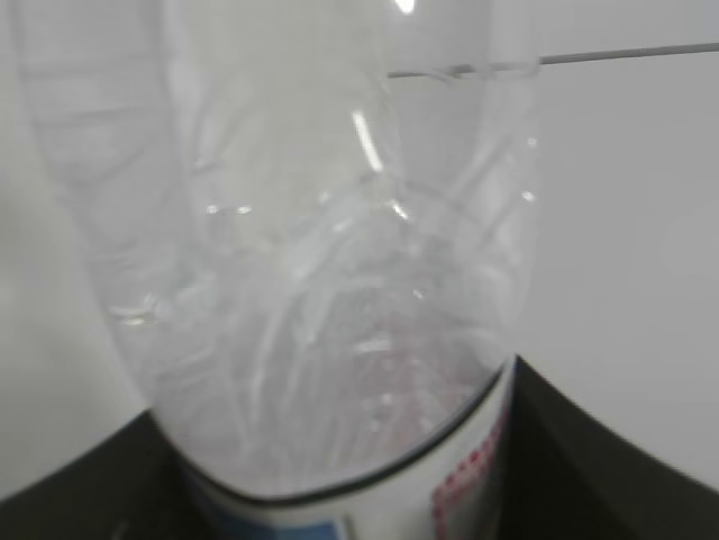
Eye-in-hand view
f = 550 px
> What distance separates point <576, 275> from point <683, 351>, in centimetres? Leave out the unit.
7.7
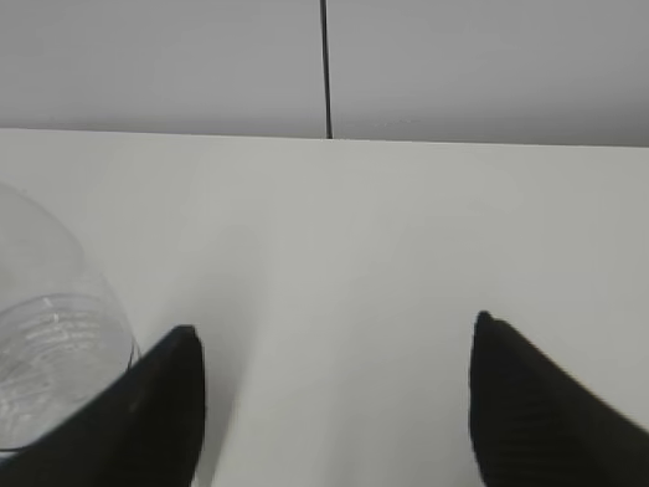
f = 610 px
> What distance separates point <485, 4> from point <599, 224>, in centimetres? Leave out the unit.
18.1
